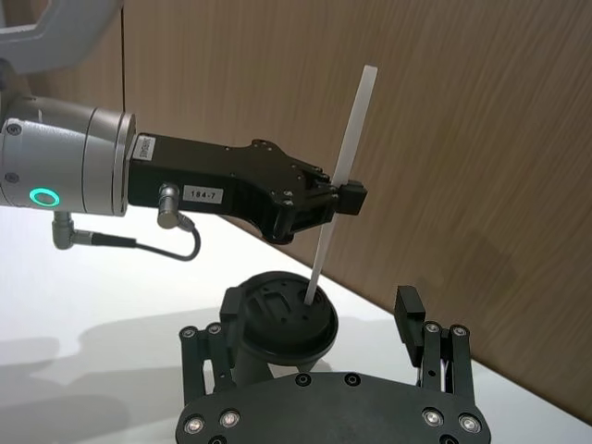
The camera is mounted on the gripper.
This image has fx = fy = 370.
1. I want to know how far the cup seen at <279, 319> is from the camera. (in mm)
Depth: 254 millimeters.
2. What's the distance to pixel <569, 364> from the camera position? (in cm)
Maybe 34.7 centimeters.
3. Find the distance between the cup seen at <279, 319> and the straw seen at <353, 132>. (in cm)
Around 13.6 centimeters, point to point.
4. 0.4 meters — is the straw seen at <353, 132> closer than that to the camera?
yes
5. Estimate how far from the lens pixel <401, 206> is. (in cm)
Roughly 38.3 centimeters.
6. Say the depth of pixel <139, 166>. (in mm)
Looks like 172 millimeters.
